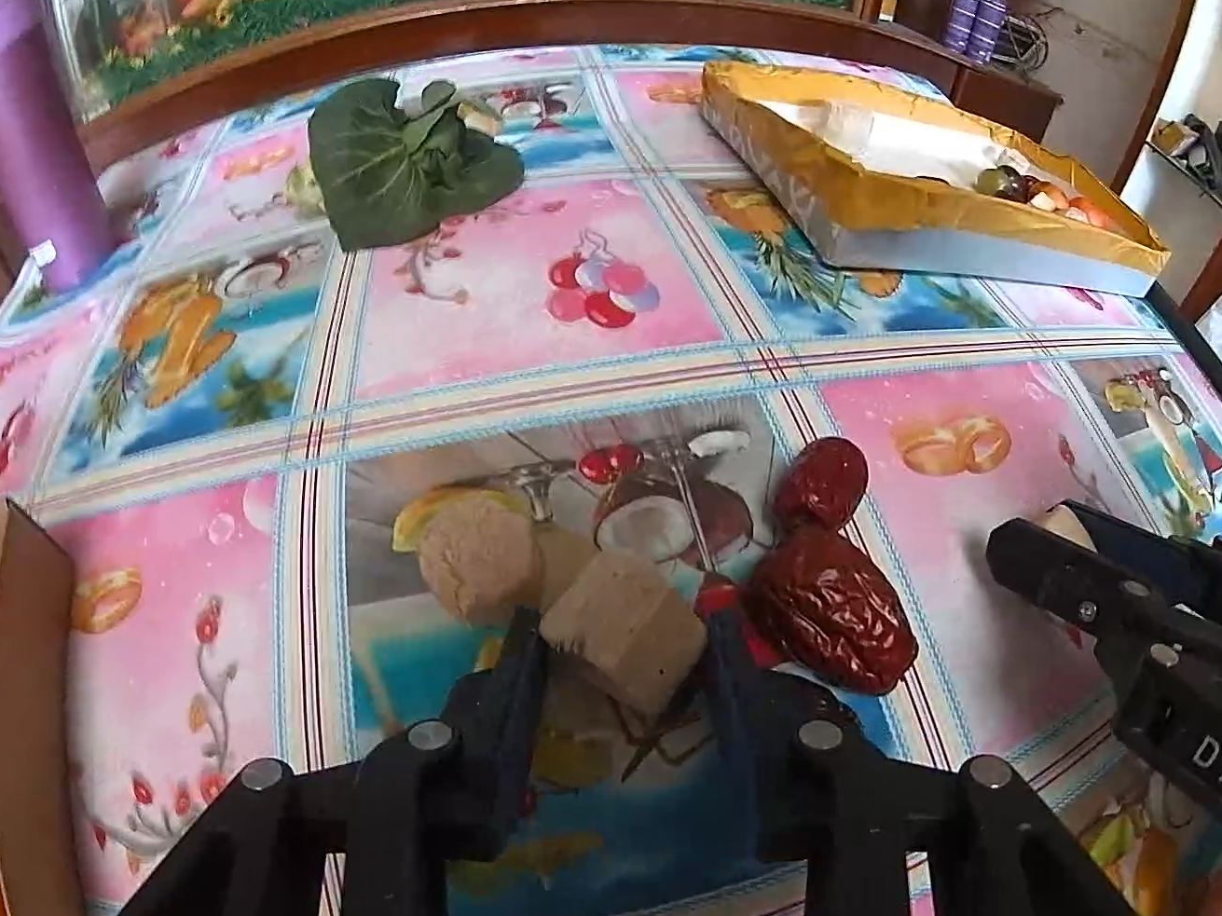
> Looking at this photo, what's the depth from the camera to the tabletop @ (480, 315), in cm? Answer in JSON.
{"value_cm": 18.8}
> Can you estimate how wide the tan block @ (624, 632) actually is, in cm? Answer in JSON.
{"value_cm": 2.9}
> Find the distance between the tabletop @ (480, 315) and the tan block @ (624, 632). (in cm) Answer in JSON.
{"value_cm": 13.0}
